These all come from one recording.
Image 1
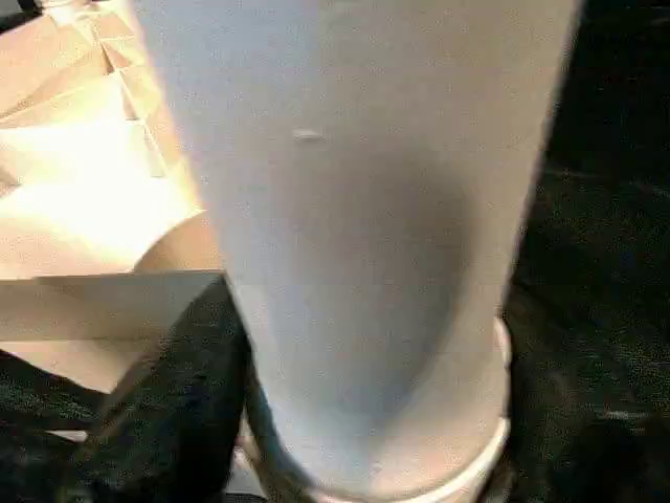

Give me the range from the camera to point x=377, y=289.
Approx. 5.0 cm.
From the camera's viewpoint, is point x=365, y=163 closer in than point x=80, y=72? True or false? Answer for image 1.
True.
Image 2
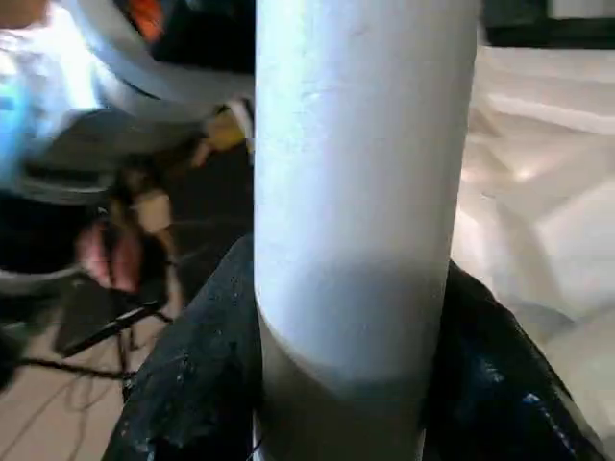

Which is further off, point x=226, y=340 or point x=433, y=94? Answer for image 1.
Point x=226, y=340.
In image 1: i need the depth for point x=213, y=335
Approx. 7.5 cm.
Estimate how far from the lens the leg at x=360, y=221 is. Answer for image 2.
Approx. 6.4 cm.
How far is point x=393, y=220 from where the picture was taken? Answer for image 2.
Approx. 6.4 cm.
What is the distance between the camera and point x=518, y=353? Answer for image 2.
Approx. 6.7 cm.
